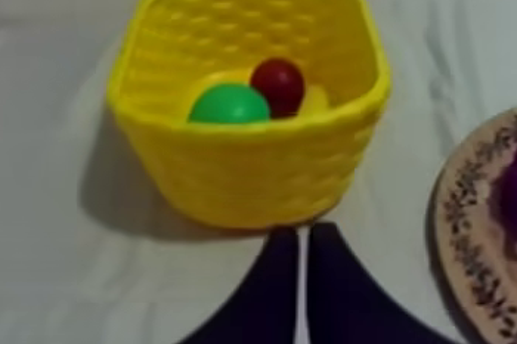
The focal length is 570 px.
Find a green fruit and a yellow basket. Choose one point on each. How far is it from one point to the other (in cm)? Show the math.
Green fruit: at (229, 105), depth ≈ 42.4 cm
Yellow basket: at (253, 176), depth ≈ 35.0 cm
Offset in the image plane ≈ 5.0 cm
Depth offset = 42.4 − 35.0 = 7.4 cm
Distance = √(offset in the image plane² + depth offset²) = √(5.0² + 7.4²) = 8.9 cm
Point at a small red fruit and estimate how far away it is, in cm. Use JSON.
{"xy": [276, 77], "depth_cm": 47.0}
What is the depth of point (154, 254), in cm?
38.7
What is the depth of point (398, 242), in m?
0.38
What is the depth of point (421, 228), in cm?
39.3
